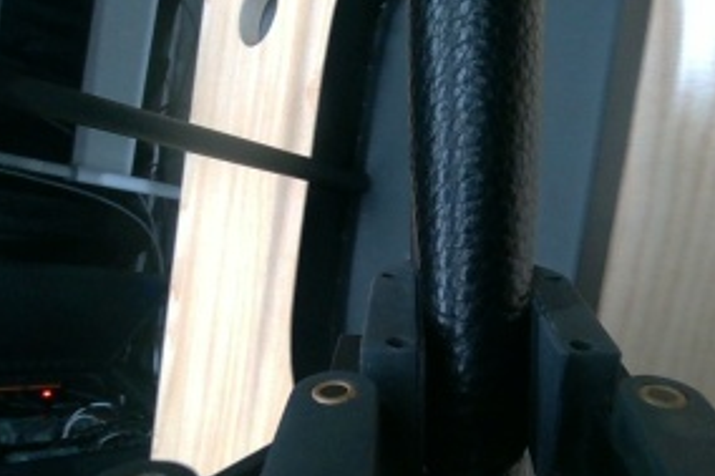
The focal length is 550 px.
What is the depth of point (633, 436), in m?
0.07
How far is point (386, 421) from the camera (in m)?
0.08
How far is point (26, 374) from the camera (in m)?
1.76
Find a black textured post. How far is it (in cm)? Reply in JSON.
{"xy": [474, 11], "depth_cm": 8.2}
